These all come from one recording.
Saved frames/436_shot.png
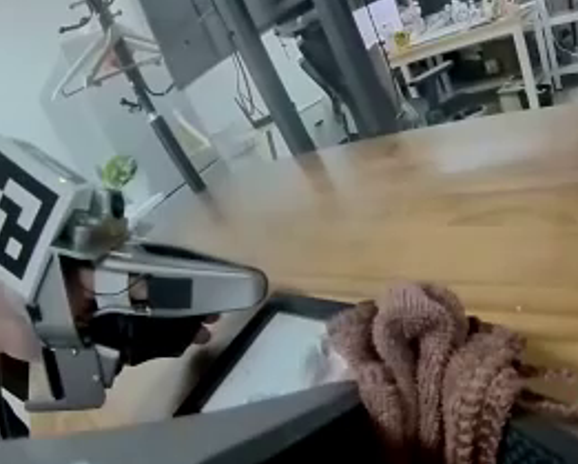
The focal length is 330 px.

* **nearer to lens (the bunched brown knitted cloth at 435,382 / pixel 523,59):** the bunched brown knitted cloth at 435,382
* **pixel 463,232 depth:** 21.2 centimetres
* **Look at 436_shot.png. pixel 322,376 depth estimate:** 17.5 centimetres
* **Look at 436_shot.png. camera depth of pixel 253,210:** 52.7 centimetres
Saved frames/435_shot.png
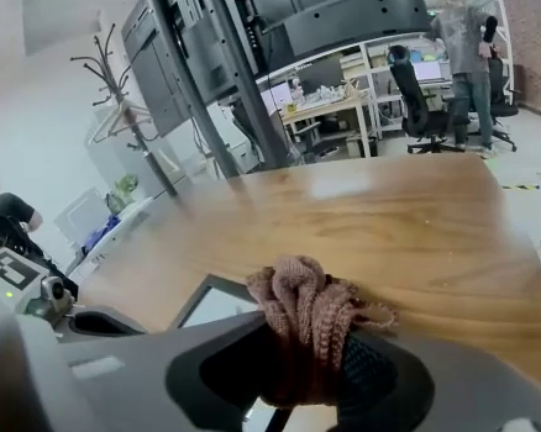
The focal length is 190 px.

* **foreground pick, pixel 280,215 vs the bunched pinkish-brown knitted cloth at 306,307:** the bunched pinkish-brown knitted cloth at 306,307
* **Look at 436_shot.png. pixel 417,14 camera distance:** 239.3 centimetres
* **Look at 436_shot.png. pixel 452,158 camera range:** 31.5 centimetres
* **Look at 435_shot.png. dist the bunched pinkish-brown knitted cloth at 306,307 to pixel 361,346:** 3.0 centimetres
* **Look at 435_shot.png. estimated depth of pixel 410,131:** 135.7 centimetres
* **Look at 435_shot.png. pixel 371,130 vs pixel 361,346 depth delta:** 238.8 centimetres
